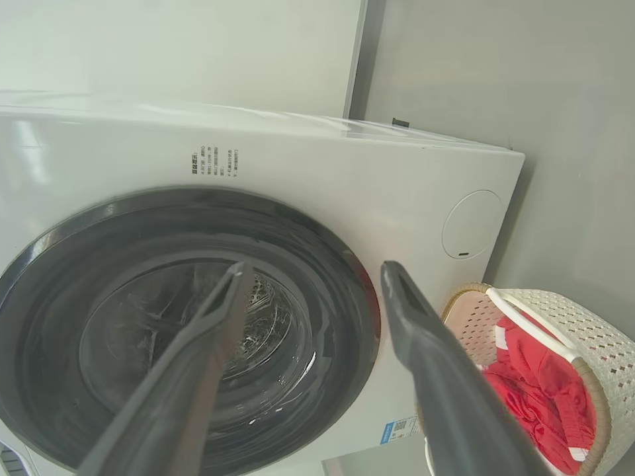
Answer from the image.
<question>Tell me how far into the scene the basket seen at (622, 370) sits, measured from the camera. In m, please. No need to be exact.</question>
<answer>0.28 m.</answer>
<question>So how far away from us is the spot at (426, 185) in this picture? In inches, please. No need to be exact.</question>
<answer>17 in.</answer>
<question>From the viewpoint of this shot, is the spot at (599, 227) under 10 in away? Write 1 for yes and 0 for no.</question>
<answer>0</answer>
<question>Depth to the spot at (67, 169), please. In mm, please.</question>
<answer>319 mm.</answer>
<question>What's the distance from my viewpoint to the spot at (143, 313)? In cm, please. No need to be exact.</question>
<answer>44 cm.</answer>
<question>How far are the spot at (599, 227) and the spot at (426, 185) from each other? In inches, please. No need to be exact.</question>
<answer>9 in.</answer>
